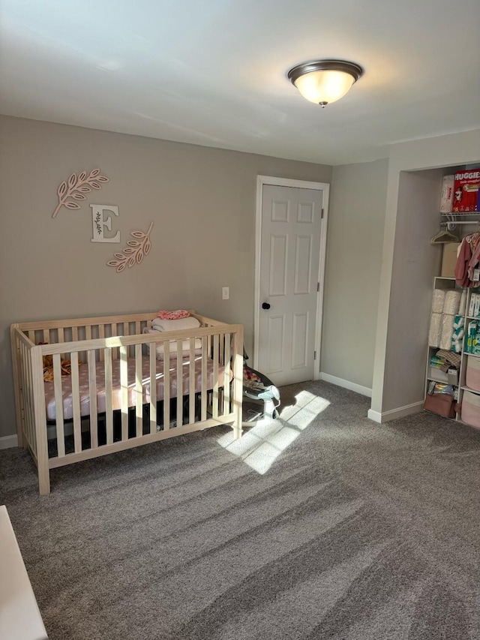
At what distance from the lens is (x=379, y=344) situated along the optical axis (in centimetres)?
371

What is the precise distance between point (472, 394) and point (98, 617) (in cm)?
316

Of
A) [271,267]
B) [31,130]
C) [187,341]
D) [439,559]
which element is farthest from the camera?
[271,267]

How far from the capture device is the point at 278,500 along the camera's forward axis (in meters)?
2.61

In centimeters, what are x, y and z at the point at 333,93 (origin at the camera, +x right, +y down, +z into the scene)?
(43, -103, 205)

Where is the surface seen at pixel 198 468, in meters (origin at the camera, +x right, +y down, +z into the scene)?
(-0.27, 0.98, 2.96)

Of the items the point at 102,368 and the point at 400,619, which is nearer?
the point at 400,619

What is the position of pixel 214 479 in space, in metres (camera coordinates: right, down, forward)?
(-0.16, 1.00, 2.84)

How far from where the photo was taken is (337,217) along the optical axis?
4.55 meters

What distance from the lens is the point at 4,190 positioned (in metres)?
2.95

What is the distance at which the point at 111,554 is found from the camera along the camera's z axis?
84.9 inches

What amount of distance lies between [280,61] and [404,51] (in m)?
0.51

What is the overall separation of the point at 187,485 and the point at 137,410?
567 mm

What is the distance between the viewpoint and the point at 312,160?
429 centimetres

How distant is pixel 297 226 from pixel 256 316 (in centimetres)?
99

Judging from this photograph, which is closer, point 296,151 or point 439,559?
point 439,559

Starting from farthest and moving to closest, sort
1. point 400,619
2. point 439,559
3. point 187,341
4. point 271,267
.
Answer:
1. point 271,267
2. point 187,341
3. point 439,559
4. point 400,619

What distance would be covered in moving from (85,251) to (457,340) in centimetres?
305

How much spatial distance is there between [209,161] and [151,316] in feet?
4.59

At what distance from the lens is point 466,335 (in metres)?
3.68

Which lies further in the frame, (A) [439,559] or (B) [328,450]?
(B) [328,450]

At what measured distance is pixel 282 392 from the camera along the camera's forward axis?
14.5 feet

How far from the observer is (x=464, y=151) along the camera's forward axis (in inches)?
121
